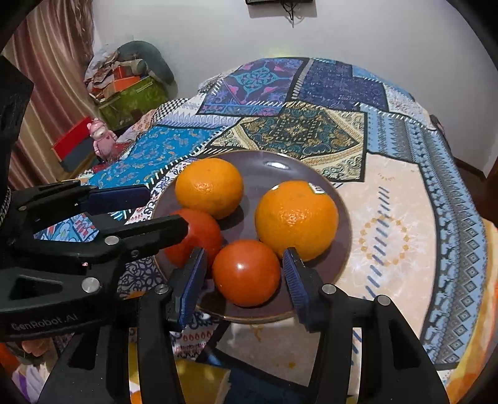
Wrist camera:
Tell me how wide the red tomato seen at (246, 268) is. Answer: approximately 4.5cm
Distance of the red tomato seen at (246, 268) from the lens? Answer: approximately 11.6cm
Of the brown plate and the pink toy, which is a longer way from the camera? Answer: the pink toy
